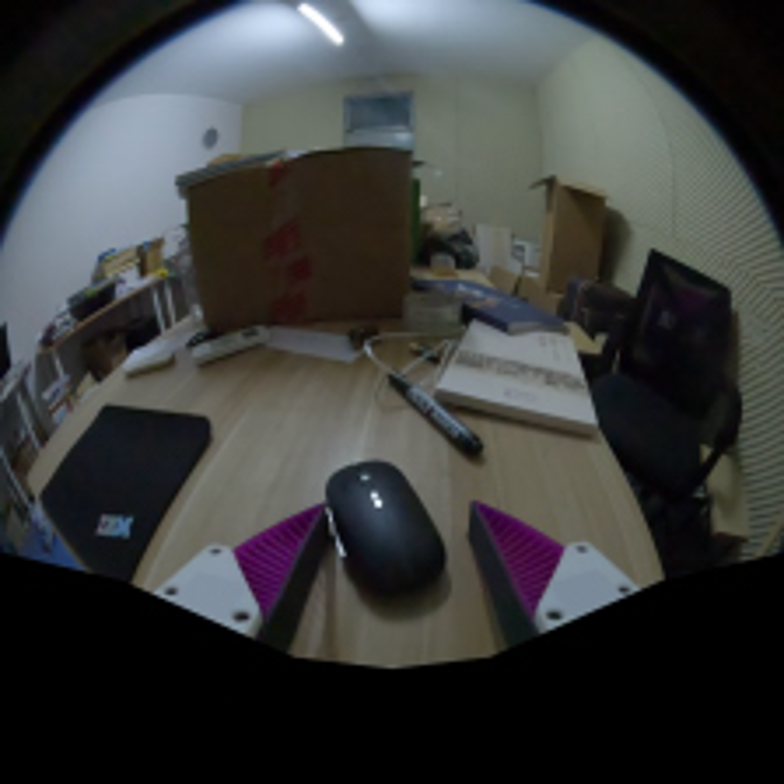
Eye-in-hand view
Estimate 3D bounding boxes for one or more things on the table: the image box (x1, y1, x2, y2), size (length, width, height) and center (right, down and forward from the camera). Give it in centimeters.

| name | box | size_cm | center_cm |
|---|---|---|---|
| black computer mouse | [326, 462, 444, 595] | [7.9, 5.1, 4.3] | [-0.6, 8.4, 16.5] |

